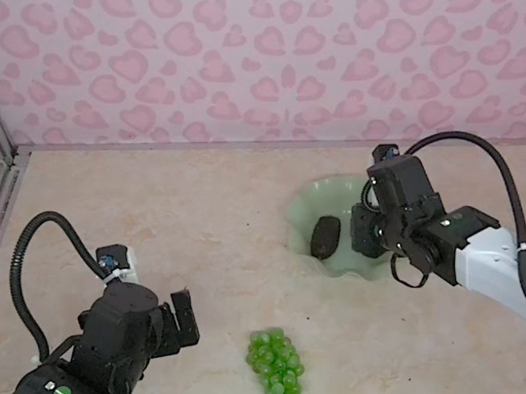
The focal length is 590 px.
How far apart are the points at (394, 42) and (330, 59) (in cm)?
12.0
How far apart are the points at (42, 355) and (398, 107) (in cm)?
85.7
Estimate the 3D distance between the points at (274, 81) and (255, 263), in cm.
36.3
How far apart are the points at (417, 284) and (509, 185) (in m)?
0.173
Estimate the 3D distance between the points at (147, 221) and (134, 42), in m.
0.333
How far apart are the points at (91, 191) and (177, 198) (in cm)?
17.8
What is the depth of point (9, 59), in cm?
110.0
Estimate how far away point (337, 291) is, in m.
1.008
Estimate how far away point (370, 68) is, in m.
1.133
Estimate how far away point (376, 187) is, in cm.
71.6
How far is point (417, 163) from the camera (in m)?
0.690
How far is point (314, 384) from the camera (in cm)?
91.2
